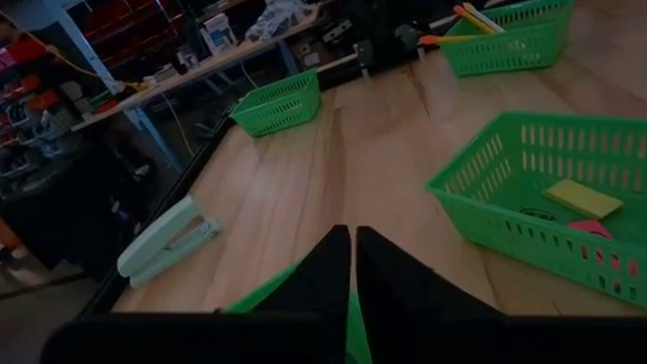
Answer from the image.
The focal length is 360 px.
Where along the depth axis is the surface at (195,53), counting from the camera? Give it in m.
I'd estimate 2.38 m.

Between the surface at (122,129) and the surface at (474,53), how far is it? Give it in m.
They're about 3.09 m apart.

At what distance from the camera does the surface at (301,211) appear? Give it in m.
Maybe 0.41 m.

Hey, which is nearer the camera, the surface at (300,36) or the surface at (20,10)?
Should be the surface at (300,36).

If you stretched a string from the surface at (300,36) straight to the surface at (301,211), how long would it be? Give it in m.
About 1.95 m.

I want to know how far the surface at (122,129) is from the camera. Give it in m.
2.96 m or so.

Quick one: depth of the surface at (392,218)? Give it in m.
Roughly 0.34 m.

